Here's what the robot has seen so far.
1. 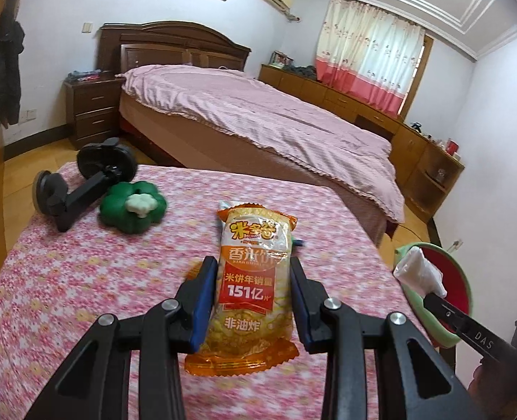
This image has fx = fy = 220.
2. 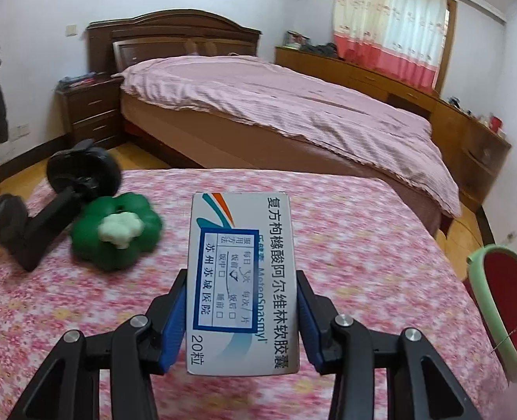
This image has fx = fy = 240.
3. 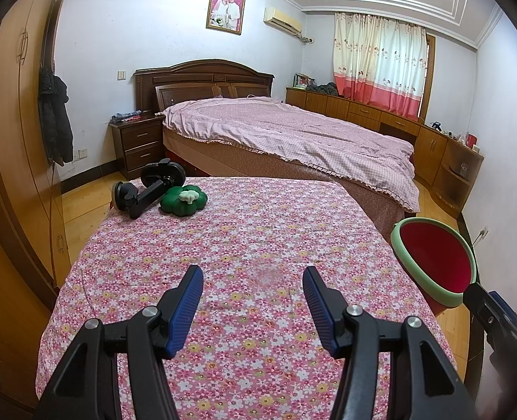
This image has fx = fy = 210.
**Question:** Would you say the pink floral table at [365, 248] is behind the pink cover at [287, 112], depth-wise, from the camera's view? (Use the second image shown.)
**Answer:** nope

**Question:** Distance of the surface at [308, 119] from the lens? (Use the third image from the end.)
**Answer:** 1.394 m

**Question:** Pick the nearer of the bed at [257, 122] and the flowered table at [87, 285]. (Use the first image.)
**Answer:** the flowered table

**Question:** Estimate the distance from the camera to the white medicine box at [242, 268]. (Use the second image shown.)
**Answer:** 0.103 m

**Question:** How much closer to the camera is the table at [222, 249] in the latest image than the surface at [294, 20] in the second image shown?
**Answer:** 2.493 m

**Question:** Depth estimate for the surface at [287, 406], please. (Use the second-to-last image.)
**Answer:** 0.115 m

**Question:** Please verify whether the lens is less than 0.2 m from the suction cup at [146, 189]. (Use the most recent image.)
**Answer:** nope

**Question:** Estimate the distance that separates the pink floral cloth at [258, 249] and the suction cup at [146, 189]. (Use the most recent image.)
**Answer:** 0.248 m

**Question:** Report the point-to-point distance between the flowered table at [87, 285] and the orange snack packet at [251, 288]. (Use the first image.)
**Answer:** 0.189 m

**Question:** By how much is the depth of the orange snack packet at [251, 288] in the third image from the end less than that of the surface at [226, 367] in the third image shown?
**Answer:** 0.074 m

